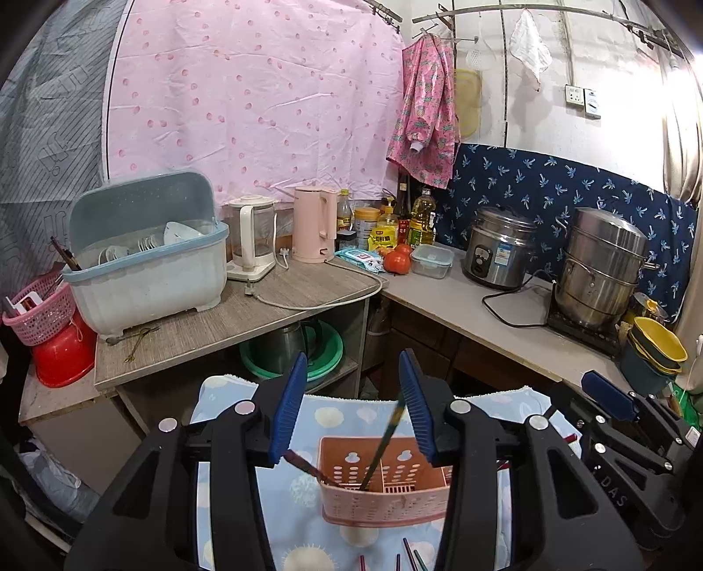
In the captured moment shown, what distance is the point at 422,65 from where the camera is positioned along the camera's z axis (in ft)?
2.940

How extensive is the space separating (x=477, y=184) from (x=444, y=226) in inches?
11.67

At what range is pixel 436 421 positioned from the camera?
0.072 m

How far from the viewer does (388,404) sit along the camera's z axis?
451 mm

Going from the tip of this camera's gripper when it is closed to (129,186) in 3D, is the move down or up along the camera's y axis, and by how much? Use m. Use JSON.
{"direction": "up", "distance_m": 0.264}

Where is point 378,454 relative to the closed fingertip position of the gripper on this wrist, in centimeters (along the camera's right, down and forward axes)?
(2.7, 13.6, 10.3)

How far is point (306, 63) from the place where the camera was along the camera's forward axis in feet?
2.310

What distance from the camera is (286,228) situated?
0.953 metres

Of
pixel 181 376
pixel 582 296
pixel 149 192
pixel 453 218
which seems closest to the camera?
pixel 149 192

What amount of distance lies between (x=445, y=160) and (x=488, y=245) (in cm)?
50.3

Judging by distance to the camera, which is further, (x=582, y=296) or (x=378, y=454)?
(x=582, y=296)

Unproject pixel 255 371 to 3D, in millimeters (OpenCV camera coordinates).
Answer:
(-282, 252, 728)

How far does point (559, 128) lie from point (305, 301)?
4.094ft

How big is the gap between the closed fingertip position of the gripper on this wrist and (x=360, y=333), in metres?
0.798

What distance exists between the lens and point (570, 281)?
0.594 metres

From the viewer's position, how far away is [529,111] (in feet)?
2.737

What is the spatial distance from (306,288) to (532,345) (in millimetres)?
625

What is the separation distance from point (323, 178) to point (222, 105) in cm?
48.6

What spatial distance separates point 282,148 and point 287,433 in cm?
91.2

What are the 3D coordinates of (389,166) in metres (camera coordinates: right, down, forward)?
(0.171, -0.553, 1.165)

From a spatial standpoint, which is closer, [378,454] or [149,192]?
[378,454]

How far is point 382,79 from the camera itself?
37.99 inches

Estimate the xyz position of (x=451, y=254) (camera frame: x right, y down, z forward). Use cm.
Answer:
(37.5, -11.9, 97.4)

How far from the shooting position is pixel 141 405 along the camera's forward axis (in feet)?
1.541

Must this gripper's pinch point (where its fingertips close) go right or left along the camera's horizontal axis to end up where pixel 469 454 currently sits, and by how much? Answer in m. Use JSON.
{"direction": "right", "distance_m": 0.030}

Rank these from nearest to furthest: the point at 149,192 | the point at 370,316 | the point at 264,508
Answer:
the point at 264,508
the point at 149,192
the point at 370,316
